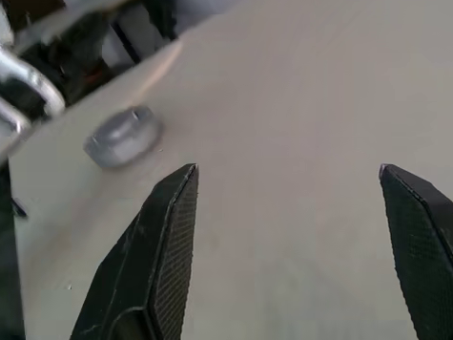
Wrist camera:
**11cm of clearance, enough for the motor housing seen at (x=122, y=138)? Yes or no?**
Yes

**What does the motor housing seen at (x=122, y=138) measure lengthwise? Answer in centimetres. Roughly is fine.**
I'd guess 9cm.

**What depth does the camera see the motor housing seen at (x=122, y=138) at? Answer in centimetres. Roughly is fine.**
Roughly 46cm from the viewpoint.

